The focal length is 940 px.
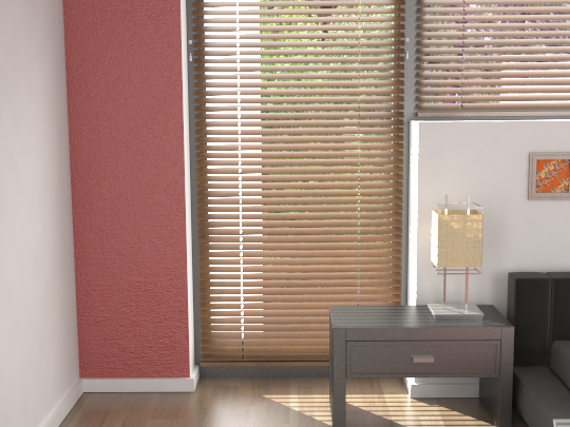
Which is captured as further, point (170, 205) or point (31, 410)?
point (170, 205)

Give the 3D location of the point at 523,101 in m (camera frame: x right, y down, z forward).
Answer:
(1.08, -0.51, 4.27)

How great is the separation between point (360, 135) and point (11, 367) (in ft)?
6.27

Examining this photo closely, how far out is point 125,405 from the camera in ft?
13.1

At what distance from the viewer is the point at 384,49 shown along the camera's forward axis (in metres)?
4.21

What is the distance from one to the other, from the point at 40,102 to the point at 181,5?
779 mm

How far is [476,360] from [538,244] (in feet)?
2.21

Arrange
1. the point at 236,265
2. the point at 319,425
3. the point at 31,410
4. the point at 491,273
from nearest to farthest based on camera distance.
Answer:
the point at 31,410, the point at 319,425, the point at 491,273, the point at 236,265

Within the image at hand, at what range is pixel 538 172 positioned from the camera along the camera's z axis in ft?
13.0

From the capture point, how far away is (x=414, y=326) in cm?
362

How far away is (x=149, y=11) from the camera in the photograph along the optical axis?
4.01 metres

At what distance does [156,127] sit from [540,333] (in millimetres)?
1846

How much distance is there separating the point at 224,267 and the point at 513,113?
148cm

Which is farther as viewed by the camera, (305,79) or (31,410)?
(305,79)

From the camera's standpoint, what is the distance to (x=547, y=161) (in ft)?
13.0

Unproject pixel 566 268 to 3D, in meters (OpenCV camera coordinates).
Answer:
(1.21, 0.24, 4.02)

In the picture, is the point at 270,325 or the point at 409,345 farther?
the point at 270,325

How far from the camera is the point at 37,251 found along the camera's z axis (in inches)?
140

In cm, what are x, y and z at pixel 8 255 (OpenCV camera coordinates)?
(-94, 14, 320)

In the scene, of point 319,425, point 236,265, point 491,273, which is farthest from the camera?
point 236,265

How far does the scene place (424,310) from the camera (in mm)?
3895

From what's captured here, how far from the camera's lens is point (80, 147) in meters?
4.08

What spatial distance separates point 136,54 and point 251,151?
68 cm
